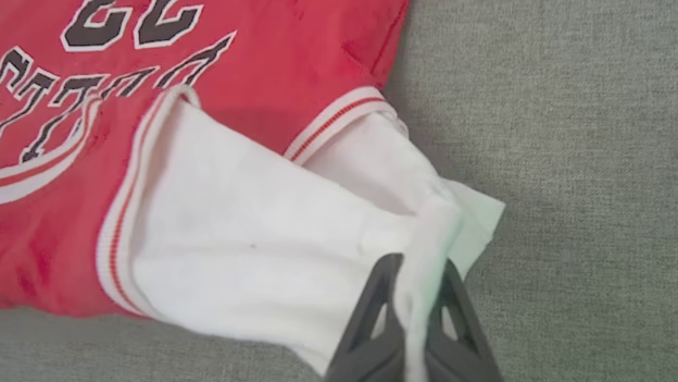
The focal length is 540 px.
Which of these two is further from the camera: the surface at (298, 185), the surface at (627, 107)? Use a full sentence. Of the surface at (298, 185) and the surface at (627, 107), the one farther from the camera is the surface at (627, 107).
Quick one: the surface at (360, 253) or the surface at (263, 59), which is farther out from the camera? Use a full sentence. Of the surface at (263, 59) and the surface at (360, 253), the one with the larger depth is the surface at (263, 59).
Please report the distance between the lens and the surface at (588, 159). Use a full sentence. The distance from the camera to the surface at (588, 159) is 181 mm.
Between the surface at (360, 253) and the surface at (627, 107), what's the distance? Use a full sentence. The distance separating the surface at (360, 253) and the surface at (627, 107) is roughly 119 mm.
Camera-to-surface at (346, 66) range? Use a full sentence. The surface at (346, 66) has a depth from the camera of 209 mm.
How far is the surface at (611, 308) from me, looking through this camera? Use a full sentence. From the lens, the surface at (611, 308) is about 164 mm away.
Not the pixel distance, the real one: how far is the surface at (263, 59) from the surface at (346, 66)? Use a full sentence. Taking depth into account, the surface at (263, 59) and the surface at (346, 66) are 44 mm apart.
